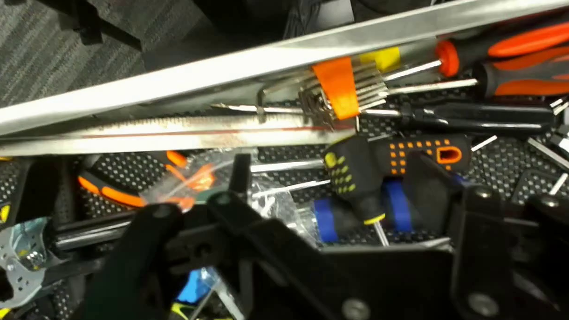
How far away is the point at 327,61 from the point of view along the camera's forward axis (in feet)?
0.955

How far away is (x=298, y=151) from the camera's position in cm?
38.1

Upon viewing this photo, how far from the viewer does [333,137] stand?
36.8 centimetres

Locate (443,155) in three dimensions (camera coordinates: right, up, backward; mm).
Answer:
(161, 5, -346)

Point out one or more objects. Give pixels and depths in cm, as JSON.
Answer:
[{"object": "black screwdriver", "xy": [353, 177], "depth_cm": 31.9}]

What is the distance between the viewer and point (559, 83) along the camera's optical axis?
0.315 meters

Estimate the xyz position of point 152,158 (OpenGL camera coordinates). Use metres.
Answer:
(-0.148, 0.002, -0.382)

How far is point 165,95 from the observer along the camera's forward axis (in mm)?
302

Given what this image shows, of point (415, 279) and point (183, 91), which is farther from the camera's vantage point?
point (183, 91)

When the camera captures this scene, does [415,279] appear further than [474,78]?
No

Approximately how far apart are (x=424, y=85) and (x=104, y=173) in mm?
361

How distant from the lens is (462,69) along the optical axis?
1.049 feet

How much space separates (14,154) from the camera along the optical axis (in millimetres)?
369

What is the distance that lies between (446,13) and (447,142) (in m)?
0.122

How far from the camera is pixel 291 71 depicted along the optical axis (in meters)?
0.308

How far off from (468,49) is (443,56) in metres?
0.020

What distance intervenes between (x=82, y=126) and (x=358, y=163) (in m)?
0.293
